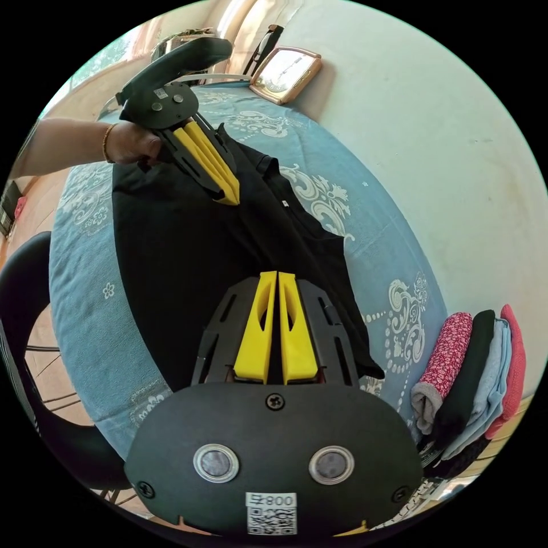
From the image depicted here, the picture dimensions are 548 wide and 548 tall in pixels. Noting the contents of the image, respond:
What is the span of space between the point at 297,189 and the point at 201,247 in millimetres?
191

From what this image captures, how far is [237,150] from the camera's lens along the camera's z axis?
0.737ft

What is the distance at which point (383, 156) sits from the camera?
334mm

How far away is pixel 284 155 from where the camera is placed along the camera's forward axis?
10.92 inches

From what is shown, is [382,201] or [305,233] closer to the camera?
[305,233]

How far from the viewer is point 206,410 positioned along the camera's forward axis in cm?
3.9

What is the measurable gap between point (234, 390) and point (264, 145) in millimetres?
395

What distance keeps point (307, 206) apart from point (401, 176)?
0.371 m

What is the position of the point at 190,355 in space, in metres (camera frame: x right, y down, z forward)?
(-0.085, 0.077, 0.134)

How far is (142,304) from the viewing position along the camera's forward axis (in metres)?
0.132

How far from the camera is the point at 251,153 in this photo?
23.2 cm

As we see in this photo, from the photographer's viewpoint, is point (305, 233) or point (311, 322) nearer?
point (311, 322)

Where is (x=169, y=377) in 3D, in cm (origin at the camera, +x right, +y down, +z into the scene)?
(-10.6, 9.8, 11.9)

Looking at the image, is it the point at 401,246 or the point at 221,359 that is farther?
the point at 401,246

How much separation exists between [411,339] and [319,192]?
35.0 centimetres

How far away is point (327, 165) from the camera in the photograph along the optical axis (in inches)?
12.34

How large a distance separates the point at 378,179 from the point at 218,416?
0.606 metres

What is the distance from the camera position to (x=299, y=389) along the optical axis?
47 mm

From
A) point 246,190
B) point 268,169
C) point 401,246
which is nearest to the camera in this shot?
point 246,190

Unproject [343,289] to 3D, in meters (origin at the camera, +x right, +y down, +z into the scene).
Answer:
(0.092, 0.016, 0.208)

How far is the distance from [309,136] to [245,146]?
0.247 m

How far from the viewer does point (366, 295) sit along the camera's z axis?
0.762 feet

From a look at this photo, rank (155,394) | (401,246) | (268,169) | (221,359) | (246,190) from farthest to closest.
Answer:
(401,246) > (268,169) > (246,190) > (155,394) > (221,359)
